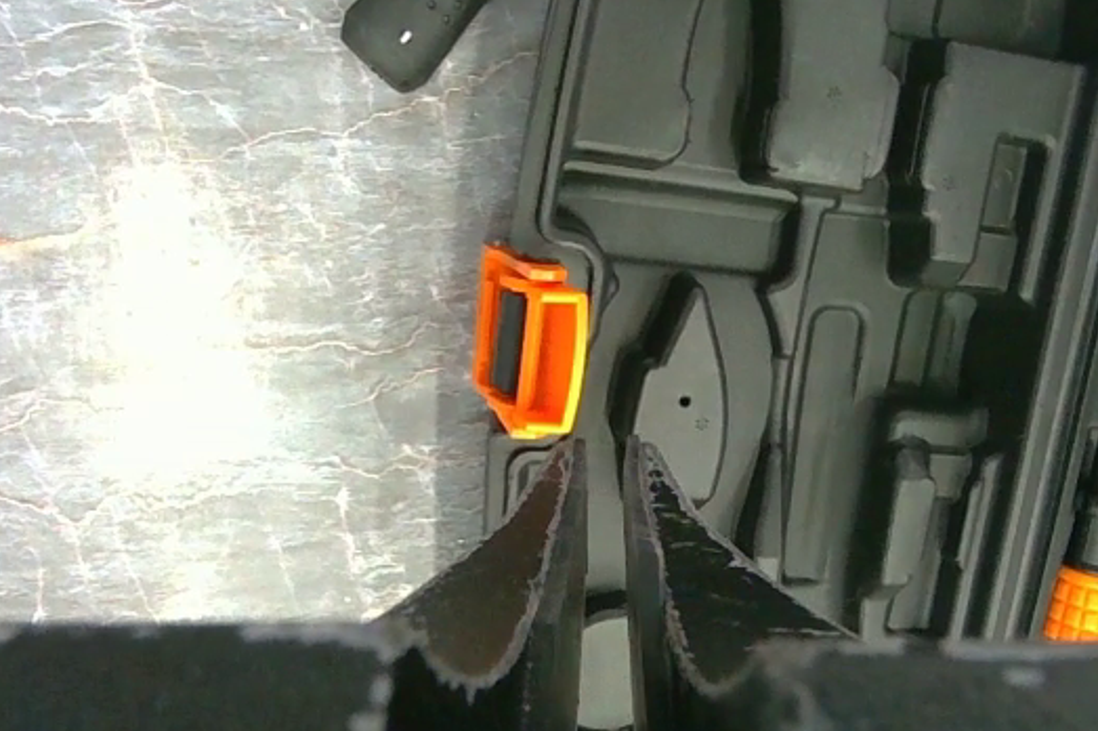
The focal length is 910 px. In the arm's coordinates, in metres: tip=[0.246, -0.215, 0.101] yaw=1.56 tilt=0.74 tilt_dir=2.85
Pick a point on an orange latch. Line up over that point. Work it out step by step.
Orange latch: at (532, 307)
Where the gripper would land: (555, 408)
Gap right in the image ≈ -0.004 m
Gap up in the image ≈ 0.021 m
Image right, in the arm's axes = (cos(yaw), sin(yaw)) = (cos(1.56), sin(1.56)) = (0.011, 1.000)
Image up, in the arm's axes = (-sin(yaw), cos(yaw)) = (-1.000, 0.011)
Move = gap right × image right + gap up × image up = -0.004 × (0.011, 1.000) + 0.021 × (-1.000, 0.011) = (-0.021, -0.004) m
Goal = tip + move = (0.246, -0.215) + (-0.021, -0.004) = (0.225, -0.219) m
Distance to move = √((-0.021)² + (-0.004)²) = 0.021 m
Lined up to begin with (within 0.02 m)? 0.021 ≥ 0.02, so no
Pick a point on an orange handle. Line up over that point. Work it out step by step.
Orange handle: at (1088, 608)
Where the gripper would land: (555, 408)
Gap right in the image ≈ 0.159 m
Gap up in the image ≈ -0.072 m
Image right, in the arm's axes = (cos(yaw), sin(yaw)) = (cos(1.56), sin(1.56)) = (0.011, 1.000)
Image up, in the arm's axes = (-sin(yaw), cos(yaw)) = (-1.000, 0.011)
Move = gap right × image right + gap up × image up = 0.159 × (0.011, 1.000) + (-0.072) × (-1.000, 0.011) = (0.074, 0.158) m
Goal = tip + move = (0.246, -0.215) + (0.074, 0.158) = (0.320, -0.057) m
Distance to move = √(0.074² + 0.158²) = 0.174 m
Lined up to begin with (within 0.02 m)? 0.174 ≥ 0.02, so no
